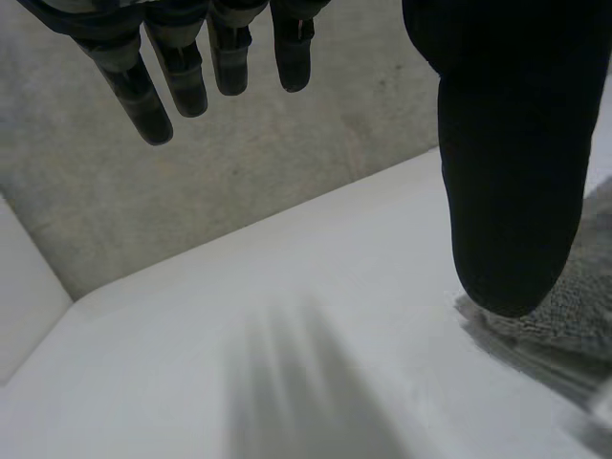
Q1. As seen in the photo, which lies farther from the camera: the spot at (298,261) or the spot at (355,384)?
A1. Given the spot at (298,261) and the spot at (355,384), the farther one from the lens is the spot at (298,261).

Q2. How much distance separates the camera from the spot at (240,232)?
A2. In this image, the depth of the spot at (240,232) is roughly 0.674 m.

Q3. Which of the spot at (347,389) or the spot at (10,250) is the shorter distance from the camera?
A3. In this photo, of the spot at (347,389) and the spot at (10,250), the one closer to the camera is the spot at (347,389).

